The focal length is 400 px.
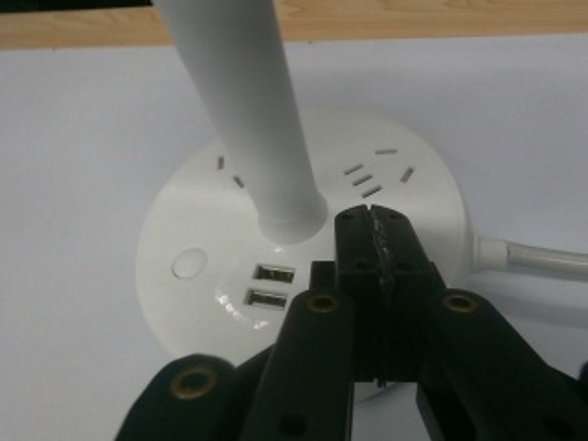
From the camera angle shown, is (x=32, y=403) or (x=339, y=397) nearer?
(x=339, y=397)

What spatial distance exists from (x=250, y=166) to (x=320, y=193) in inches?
1.50

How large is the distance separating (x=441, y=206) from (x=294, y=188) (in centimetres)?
4.9

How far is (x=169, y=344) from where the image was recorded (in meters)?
0.123

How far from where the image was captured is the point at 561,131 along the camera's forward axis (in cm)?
17.1

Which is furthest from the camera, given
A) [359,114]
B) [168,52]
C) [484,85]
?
[168,52]

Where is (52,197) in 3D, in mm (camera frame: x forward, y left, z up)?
(217, 125, 12)

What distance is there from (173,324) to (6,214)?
14.7 centimetres

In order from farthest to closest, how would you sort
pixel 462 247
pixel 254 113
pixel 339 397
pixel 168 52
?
pixel 168 52 → pixel 462 247 → pixel 254 113 → pixel 339 397

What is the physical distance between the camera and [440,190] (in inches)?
5.17

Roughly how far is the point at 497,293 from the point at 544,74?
0.418 ft

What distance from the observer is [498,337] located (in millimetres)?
62

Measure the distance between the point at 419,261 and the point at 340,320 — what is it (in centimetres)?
2.3

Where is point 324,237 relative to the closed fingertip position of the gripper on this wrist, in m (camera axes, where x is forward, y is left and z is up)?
(0.019, 0.008, 0.003)

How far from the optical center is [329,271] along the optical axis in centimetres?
9.2

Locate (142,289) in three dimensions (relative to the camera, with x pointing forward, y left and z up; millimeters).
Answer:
(136, 50, -23)

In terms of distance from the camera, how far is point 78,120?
253 millimetres

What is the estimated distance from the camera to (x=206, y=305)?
0.416ft

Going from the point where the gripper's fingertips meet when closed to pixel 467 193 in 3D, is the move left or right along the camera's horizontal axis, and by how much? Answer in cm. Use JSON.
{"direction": "right", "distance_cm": 5.5}

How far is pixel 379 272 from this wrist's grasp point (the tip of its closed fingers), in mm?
33

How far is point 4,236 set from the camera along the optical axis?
208 mm

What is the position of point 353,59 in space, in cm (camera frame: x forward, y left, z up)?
(23.3, -3.6, 9.5)

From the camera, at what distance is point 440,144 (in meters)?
0.182

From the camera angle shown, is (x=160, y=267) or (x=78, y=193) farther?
(x=78, y=193)

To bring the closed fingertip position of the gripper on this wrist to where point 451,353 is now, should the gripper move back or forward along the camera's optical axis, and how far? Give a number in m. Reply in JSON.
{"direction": "back", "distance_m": 0.050}

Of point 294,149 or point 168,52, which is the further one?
point 168,52
